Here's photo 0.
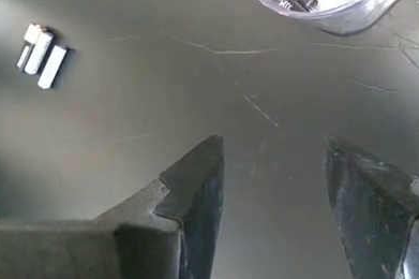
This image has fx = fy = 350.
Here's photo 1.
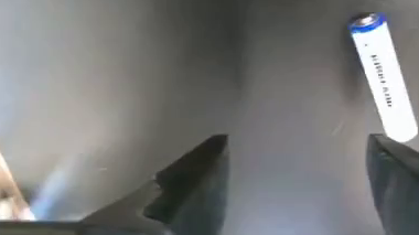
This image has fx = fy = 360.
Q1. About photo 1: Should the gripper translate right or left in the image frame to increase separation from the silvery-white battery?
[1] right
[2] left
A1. [2] left

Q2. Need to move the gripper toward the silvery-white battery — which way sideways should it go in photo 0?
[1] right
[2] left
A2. [2] left

